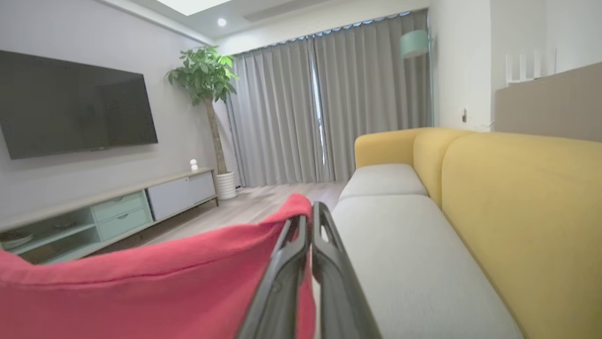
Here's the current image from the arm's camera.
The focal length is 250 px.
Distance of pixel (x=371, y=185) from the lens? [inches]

68.6

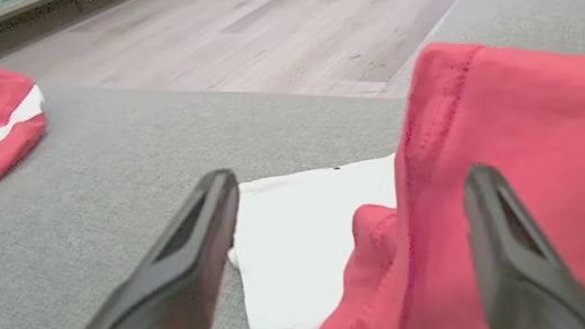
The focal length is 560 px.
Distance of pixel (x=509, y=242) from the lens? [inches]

3.3

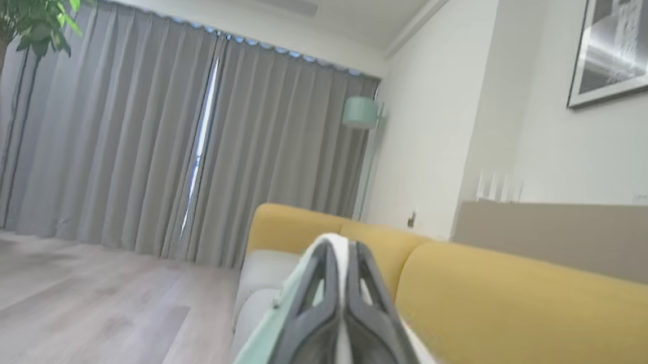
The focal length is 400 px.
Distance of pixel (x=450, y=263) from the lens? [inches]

52.9

